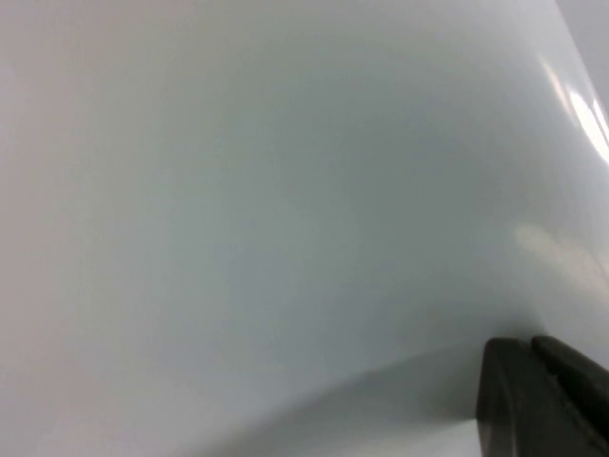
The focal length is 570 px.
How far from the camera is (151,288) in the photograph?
0.11 m

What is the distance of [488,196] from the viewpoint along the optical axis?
126 millimetres

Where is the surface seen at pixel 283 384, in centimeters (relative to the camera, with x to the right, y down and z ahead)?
(-0.4, 3.0, 11.7)

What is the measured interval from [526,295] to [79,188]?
0.09 m

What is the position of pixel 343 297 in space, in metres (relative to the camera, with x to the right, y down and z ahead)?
(0.009, 0.013, 0.120)

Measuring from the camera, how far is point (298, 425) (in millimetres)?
118

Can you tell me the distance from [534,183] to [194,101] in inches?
2.97

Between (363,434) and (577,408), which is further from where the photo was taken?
(363,434)

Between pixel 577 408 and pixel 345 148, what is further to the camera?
pixel 345 148

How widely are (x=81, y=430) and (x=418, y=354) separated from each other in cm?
6.7

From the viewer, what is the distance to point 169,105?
11.2 centimetres

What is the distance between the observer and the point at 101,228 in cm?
10.7

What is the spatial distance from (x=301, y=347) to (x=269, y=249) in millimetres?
21

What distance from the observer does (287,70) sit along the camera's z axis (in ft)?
0.38

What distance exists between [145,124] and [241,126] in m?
0.02

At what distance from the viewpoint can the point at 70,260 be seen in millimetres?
104

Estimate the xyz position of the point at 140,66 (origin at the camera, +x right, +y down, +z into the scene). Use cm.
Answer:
(-3.1, -3.3, 11.1)

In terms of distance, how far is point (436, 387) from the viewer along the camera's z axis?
0.399 ft

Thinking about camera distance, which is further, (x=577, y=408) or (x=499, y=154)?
(x=499, y=154)

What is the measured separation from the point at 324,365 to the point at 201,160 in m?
0.05

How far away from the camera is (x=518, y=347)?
0.10 meters
